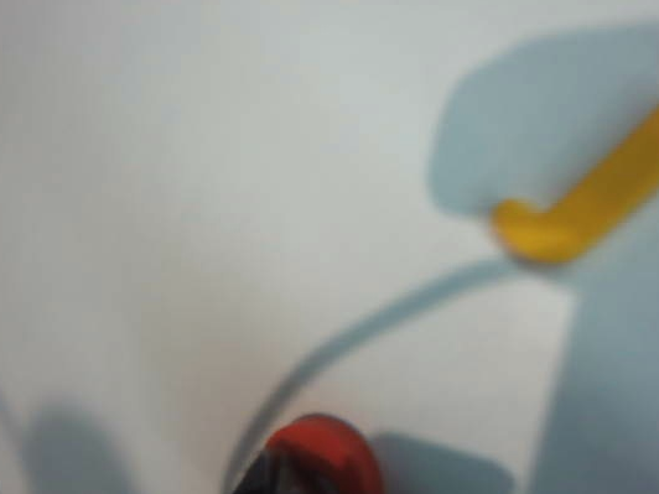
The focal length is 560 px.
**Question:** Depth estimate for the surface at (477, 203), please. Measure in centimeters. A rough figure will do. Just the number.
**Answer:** 8

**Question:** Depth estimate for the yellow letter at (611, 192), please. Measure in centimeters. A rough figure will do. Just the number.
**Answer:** 7

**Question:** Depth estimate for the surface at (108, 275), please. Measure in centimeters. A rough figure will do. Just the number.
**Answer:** 13

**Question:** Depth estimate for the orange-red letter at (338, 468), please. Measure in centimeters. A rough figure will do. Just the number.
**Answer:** 9

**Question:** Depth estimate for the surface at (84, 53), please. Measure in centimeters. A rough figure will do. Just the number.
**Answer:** 13

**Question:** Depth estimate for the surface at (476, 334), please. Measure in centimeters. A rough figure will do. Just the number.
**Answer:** 8

